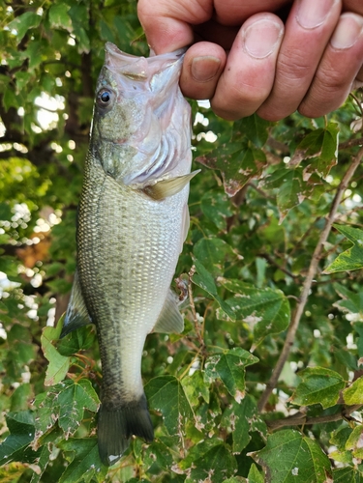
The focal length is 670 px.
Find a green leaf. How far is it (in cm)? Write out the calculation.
Location: (257, 307)
Edges: (218, 280), (287, 326)
Apparent size = sqrt((287 - 218)^2 + (326 - 280)^2) = 83 px
Real size ≈ 3.9 cm
Distance = focal length * real size / apparent size = 670 * 3.9 / 83 = 31.5 cm
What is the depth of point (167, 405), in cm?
30.2
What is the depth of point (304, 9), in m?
0.261
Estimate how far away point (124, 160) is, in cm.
30.8
